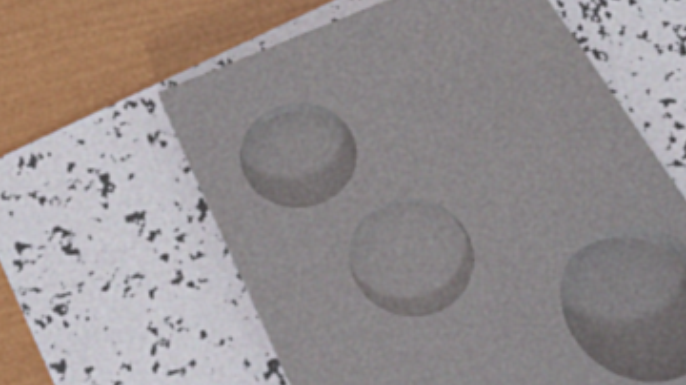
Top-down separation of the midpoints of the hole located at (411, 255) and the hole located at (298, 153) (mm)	48 millimeters
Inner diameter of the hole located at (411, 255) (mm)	37 millimeters
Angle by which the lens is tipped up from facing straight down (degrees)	23°
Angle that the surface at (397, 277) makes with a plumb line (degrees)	90°
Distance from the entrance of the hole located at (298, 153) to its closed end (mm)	6 millimeters
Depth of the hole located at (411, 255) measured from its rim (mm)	3 millimeters
